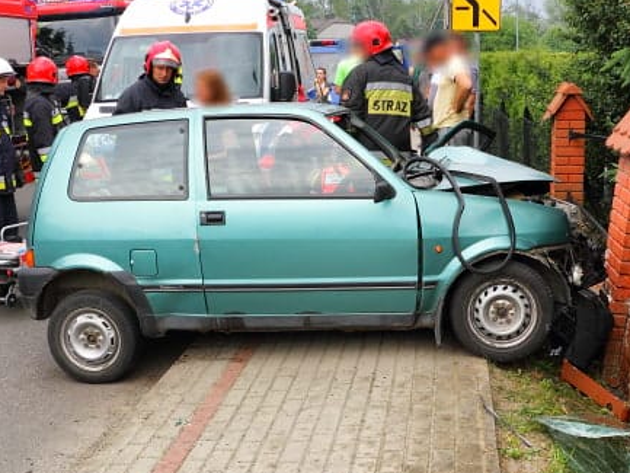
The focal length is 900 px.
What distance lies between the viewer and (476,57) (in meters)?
10.3

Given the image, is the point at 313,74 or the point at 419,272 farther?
the point at 313,74

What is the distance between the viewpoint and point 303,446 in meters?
4.71

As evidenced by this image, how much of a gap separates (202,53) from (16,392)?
4.84m

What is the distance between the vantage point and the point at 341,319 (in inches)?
231

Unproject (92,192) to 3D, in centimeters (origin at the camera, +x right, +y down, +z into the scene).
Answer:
(-145, -28, 597)

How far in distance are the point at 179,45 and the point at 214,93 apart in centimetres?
172

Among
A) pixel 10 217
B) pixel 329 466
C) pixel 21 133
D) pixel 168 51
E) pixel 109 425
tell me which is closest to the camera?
pixel 329 466

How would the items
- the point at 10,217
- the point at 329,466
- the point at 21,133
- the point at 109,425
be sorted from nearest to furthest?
the point at 329,466
the point at 109,425
the point at 10,217
the point at 21,133

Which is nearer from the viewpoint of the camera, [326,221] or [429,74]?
[326,221]

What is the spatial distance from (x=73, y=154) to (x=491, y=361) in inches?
120

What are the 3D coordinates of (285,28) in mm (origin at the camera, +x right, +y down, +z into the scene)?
(-358, -2589, 11335)

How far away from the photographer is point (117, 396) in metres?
5.90

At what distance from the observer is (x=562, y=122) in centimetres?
805

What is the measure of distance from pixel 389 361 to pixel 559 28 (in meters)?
6.34

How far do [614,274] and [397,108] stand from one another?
2.95m

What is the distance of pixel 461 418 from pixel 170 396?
1788 mm

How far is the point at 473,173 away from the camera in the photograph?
6.01 meters

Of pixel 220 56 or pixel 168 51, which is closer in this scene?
pixel 168 51

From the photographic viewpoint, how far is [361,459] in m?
4.50

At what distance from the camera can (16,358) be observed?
677cm

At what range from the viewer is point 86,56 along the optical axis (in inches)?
641

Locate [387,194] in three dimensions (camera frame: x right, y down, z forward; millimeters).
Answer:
(459, -266, 5686)
